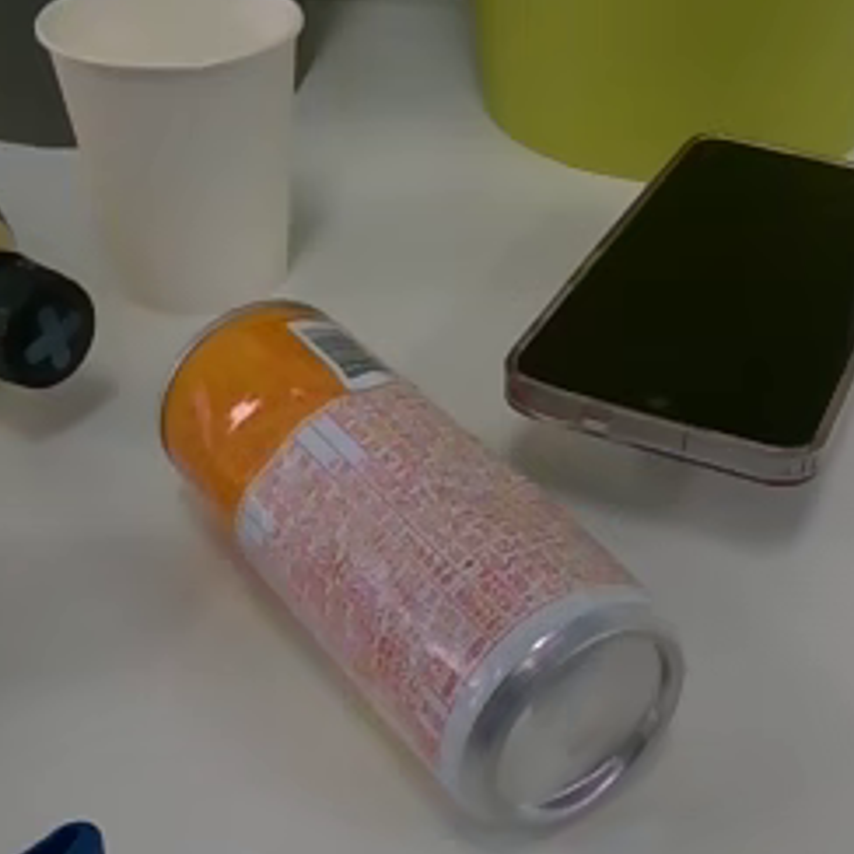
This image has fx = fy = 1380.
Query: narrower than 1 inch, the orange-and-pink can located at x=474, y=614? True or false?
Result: False.
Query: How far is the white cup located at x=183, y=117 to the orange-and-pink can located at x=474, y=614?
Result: They're about 8 inches apart.
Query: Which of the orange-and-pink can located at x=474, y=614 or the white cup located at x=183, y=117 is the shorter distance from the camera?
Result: The nearer one is the orange-and-pink can.
